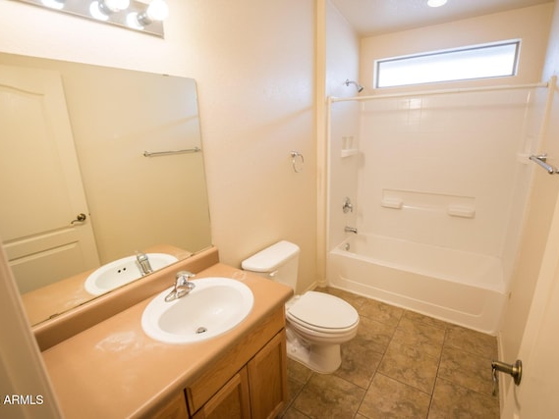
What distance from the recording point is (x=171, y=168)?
1.35m

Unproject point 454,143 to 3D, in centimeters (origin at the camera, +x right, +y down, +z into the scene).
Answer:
(171, -64, 263)

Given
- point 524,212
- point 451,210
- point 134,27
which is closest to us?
point 134,27

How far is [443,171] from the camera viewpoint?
8.94 ft

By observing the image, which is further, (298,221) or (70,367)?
(298,221)

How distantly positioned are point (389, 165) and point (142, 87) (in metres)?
2.57

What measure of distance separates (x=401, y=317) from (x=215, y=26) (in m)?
2.45

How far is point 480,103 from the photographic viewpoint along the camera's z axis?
2.45m

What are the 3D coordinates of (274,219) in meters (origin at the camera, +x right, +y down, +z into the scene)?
(-0.03, 0.07, 2.01)

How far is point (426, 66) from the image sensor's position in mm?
2693

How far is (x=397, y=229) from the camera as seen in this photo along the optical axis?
3.12 meters

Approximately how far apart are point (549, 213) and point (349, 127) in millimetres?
1908

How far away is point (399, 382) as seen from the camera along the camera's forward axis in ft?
5.54

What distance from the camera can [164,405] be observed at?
0.80 meters

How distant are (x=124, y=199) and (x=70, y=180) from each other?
0.69 ft

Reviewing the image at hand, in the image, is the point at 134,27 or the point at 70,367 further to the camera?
the point at 134,27

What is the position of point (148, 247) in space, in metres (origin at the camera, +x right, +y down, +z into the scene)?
(-0.61, 0.18, 1.31)

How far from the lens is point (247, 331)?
3.45 ft

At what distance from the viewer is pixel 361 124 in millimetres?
3083

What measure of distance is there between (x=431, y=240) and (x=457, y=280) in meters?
0.85

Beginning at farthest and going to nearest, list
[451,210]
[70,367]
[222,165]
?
[451,210], [222,165], [70,367]

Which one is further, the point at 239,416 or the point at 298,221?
the point at 298,221

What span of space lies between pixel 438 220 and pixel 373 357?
1.69 meters
